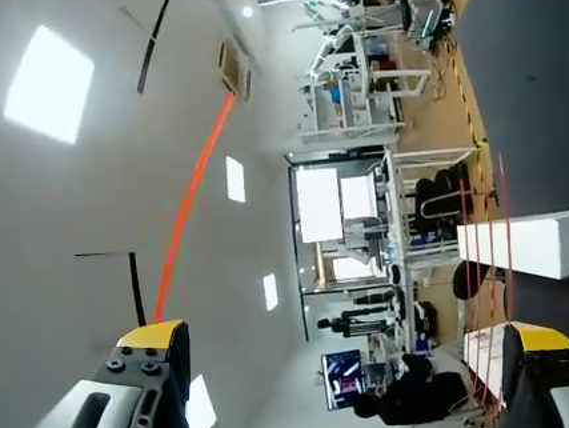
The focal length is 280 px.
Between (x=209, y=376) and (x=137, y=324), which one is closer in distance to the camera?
(x=137, y=324)

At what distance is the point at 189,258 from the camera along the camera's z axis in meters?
2.703

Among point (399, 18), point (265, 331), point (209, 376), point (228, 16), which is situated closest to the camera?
point (399, 18)

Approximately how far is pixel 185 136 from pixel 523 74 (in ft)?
9.518

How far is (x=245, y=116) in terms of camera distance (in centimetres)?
448.4

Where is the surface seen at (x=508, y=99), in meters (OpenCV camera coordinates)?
(0.373, -0.202, 0.338)

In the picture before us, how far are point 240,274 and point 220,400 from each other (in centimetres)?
177.2

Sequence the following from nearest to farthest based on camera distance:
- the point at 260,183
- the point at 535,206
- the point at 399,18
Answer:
1. the point at 535,206
2. the point at 399,18
3. the point at 260,183

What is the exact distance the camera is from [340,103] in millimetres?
4481

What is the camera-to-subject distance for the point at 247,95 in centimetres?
450.5

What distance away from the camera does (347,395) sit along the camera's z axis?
2191mm

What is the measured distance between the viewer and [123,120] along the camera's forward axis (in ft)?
5.986

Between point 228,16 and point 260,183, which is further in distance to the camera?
point 260,183

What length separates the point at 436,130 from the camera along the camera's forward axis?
263.4 centimetres

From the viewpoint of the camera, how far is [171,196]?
97.83 inches

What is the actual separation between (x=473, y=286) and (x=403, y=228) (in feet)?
2.903

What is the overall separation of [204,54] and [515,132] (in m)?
3.550

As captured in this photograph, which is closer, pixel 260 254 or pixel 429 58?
pixel 429 58

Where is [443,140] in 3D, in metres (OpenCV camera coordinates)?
(1.601, -0.764, 2.480)

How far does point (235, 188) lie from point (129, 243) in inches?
88.19

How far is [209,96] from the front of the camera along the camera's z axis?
3.249 metres

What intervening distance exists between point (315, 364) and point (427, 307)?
243.6 centimetres

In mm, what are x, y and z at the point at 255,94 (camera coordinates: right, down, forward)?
(-625, -2208, 4915)
